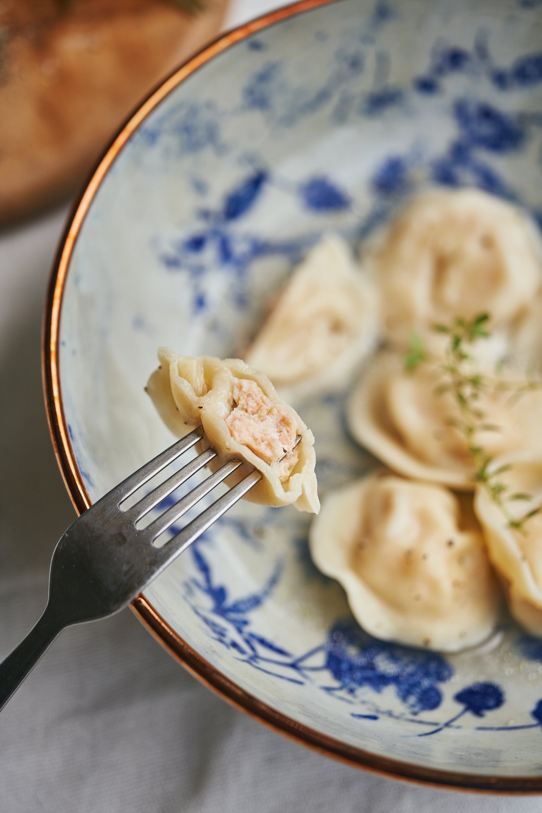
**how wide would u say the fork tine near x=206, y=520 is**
0.4 cm

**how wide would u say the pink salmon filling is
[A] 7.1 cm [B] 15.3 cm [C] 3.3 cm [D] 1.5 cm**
D

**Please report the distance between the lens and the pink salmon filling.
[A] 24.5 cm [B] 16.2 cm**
A

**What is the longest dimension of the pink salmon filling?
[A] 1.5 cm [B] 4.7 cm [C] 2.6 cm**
C

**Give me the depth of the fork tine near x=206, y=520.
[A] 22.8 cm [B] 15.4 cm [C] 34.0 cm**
A

